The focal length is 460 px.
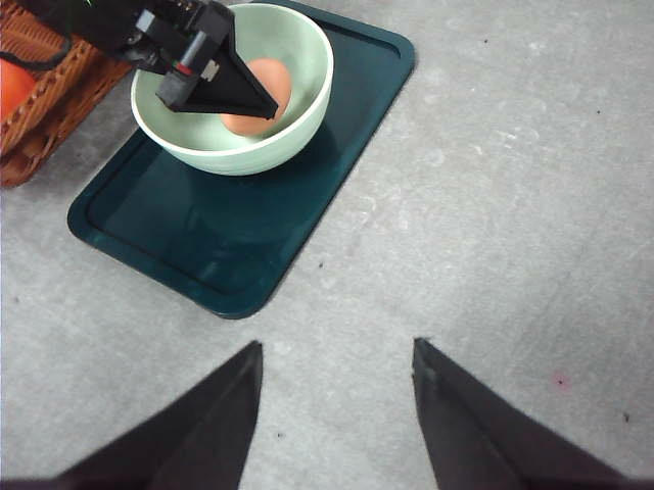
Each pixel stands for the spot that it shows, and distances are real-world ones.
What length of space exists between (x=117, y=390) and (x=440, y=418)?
24.3 centimetres

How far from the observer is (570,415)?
258 mm

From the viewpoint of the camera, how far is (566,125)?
0.342 m

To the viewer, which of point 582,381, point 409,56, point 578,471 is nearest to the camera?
point 578,471

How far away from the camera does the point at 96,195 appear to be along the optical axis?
1.103 ft

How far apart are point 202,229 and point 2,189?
165 mm

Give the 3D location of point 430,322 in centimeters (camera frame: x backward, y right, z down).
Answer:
(-28.6, 5.9, 4.9)

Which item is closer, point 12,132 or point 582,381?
point 582,381

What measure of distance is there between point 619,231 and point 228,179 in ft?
0.881

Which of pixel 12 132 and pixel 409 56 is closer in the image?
pixel 12 132

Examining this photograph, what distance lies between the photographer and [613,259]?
295 millimetres

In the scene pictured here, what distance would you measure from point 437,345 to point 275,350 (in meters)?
0.099

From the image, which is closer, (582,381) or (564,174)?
(582,381)

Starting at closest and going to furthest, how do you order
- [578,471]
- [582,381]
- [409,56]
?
1. [578,471]
2. [582,381]
3. [409,56]

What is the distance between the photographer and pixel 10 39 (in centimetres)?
41.1

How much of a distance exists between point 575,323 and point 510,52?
225mm

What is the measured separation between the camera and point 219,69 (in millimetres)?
263

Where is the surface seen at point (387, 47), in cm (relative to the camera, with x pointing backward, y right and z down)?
(-38.1, 4.3, -16.1)

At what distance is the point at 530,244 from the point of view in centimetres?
30.3

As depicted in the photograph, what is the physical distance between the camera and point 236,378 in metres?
0.101

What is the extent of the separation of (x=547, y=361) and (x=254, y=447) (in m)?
0.175

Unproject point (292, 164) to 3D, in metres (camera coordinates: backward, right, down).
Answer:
(-0.338, -0.032, -0.058)

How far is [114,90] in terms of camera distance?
386 mm
